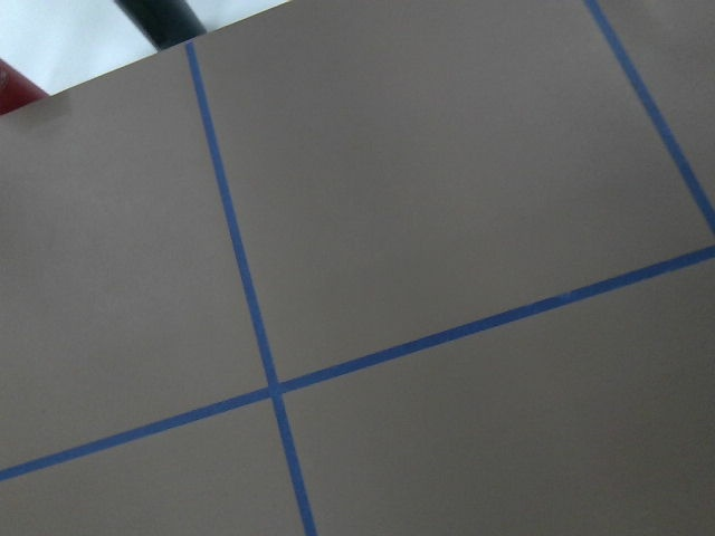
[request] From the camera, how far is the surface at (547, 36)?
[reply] 50.0 cm.
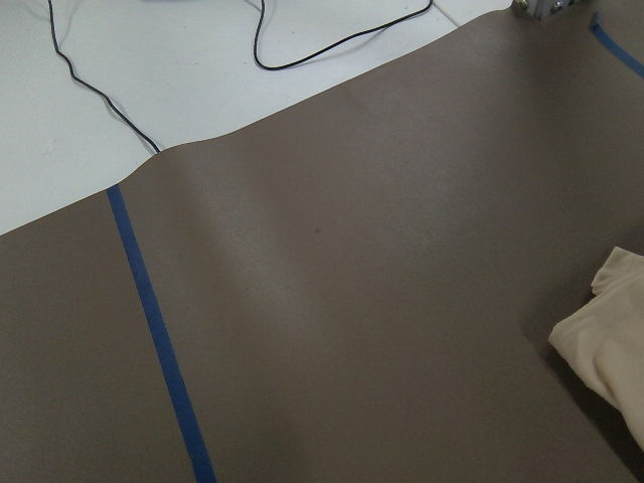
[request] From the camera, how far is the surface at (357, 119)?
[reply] 36.4 cm.
